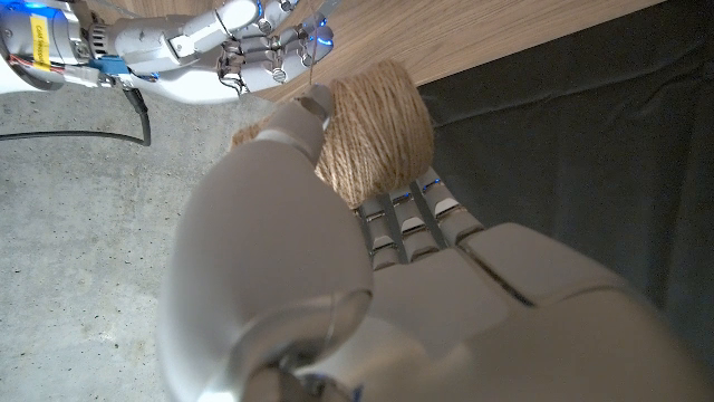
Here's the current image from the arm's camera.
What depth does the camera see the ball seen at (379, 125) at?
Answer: ~116 mm.
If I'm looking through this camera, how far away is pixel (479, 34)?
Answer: ~364 mm.
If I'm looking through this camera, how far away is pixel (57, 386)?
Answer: ~631 mm.
